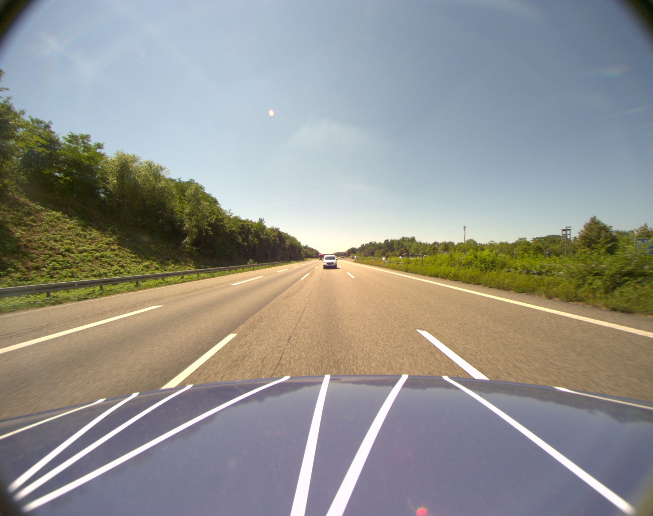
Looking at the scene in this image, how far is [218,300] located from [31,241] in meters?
13.2

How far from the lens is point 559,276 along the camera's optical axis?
27.2 feet

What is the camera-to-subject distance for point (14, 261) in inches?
438

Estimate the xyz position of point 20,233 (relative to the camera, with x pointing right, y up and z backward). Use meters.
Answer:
(-17.60, 1.56, -13.13)

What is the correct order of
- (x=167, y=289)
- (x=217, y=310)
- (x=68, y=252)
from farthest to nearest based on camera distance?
(x=68, y=252)
(x=167, y=289)
(x=217, y=310)

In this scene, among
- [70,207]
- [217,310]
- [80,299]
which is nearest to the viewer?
[217,310]

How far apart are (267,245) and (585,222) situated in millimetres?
64785

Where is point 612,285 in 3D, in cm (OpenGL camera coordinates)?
(822, -72, -662)

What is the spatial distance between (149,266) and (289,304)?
642 inches

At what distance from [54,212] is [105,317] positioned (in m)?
18.4

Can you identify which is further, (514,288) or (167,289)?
(167,289)

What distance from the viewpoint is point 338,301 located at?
8452mm

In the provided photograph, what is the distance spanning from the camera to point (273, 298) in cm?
946

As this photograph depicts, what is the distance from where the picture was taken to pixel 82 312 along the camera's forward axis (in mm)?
7649

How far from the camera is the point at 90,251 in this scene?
15463 mm

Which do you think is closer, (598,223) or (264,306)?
(264,306)

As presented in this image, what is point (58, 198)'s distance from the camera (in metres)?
19.4

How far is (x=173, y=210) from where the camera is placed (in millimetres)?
27024

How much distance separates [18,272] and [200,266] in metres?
14.2

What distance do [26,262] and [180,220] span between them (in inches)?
646

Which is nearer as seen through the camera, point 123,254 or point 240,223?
point 123,254

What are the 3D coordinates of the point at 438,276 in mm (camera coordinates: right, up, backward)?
(7006, -1026, -14508)

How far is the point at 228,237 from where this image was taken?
34.9 m
